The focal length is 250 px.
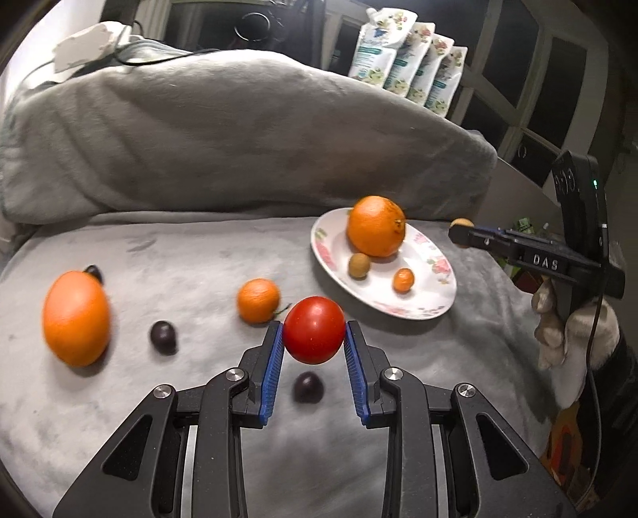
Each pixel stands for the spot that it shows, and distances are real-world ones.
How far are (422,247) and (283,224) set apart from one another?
0.614 ft

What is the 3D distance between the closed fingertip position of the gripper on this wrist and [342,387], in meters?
0.08

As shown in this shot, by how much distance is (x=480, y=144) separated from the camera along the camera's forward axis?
13.37 inches

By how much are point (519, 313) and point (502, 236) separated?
0.25 meters

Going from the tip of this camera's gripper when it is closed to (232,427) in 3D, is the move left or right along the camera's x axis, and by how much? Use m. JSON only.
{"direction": "left", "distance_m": 0.022}

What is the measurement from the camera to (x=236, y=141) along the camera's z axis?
0.730 ft

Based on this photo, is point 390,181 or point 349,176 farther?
point 390,181

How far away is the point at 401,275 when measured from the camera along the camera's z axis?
0.26 m

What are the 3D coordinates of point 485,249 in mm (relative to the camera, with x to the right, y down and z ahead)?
(141, -13, 167)

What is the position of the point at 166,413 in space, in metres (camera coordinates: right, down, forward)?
(-0.044, 0.044, 0.053)

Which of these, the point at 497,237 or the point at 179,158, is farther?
the point at 179,158

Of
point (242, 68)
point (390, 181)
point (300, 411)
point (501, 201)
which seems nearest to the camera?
point (300, 411)

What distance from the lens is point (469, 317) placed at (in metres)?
0.26

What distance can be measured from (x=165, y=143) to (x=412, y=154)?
324 millimetres

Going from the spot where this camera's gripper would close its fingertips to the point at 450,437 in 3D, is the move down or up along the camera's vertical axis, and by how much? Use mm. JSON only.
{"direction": "down", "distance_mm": 19}

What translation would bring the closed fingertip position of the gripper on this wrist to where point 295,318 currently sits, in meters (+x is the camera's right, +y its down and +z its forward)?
(-0.008, -0.011, -0.023)

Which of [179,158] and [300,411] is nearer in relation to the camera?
[300,411]

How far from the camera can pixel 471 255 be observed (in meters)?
0.38

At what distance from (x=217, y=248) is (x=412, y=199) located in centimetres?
31.5

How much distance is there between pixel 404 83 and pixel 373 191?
0.29 metres

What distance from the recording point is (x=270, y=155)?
24.7cm

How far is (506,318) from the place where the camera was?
0.27 metres

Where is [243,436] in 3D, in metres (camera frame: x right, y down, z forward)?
(-0.047, 0.114, 0.129)

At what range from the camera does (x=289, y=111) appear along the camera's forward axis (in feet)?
0.71

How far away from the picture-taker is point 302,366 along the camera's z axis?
0.592 feet

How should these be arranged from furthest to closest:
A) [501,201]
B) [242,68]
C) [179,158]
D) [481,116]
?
[481,116]
[501,201]
[179,158]
[242,68]

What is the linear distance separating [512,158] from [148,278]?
2270 mm
